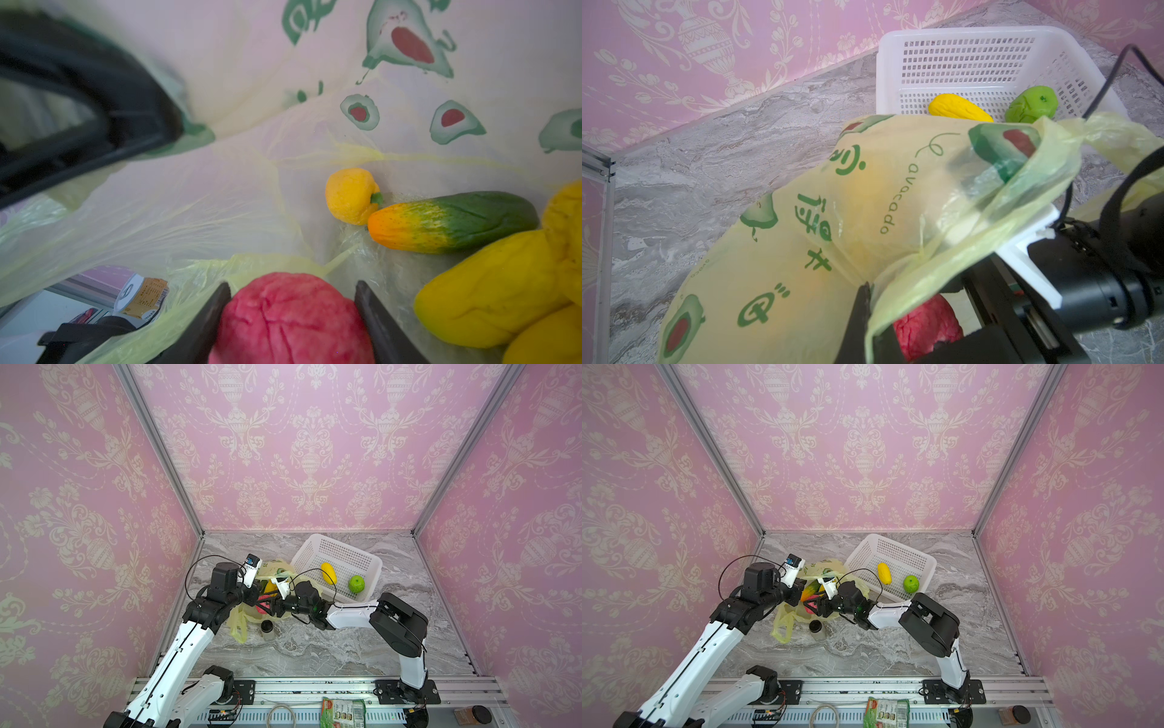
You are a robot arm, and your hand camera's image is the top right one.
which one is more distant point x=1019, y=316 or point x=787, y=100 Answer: point x=787, y=100
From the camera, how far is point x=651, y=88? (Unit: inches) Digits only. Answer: 15.7
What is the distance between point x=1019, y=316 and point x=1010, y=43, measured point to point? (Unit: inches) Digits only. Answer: 18.5
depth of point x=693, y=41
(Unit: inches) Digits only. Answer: 14.8
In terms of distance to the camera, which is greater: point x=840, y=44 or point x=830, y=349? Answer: point x=840, y=44
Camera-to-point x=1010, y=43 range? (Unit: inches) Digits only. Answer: 15.7
